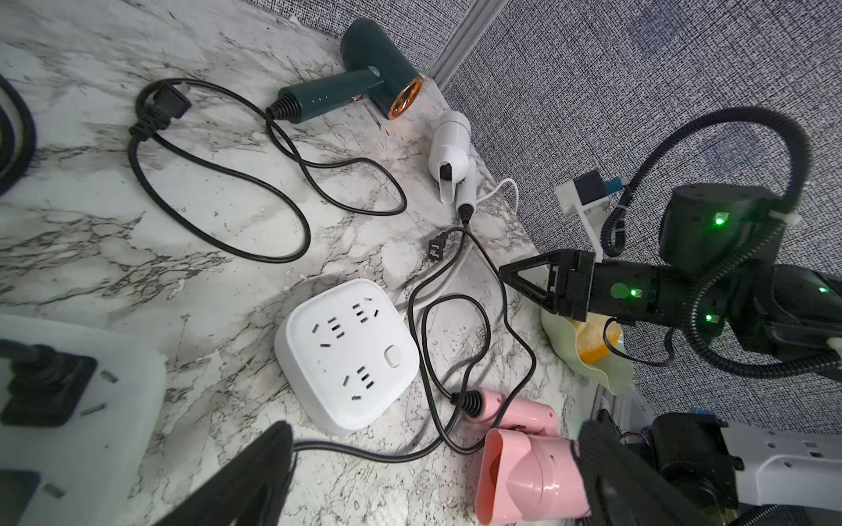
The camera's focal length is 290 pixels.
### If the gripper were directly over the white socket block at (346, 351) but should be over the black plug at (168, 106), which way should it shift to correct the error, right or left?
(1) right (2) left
2

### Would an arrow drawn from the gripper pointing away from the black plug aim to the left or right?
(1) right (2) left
1

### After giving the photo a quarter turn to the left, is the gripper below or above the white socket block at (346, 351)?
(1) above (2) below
1

